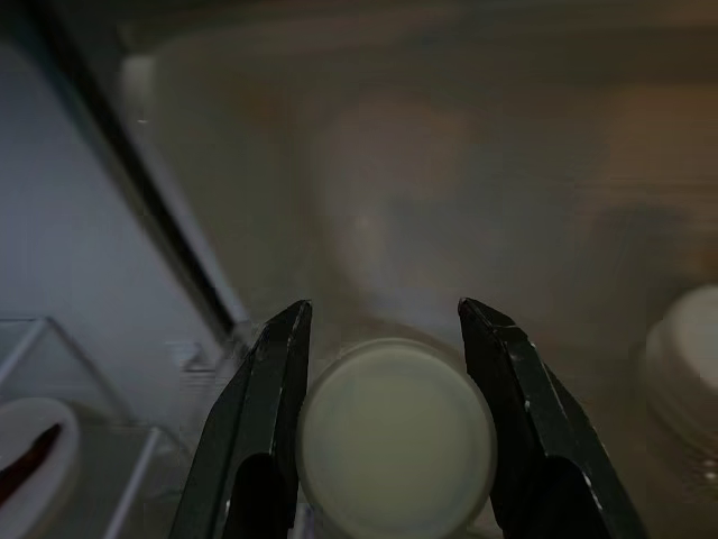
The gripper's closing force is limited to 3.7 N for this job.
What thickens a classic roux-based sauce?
Flour cooked in fat
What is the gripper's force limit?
3.7 N
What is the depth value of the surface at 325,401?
7.8 centimetres
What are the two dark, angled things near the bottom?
They are the jaws of a gripper.
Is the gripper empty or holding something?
Holding something
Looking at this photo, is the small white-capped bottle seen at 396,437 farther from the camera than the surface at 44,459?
no
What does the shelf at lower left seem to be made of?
It looks like clear glass or plastic.
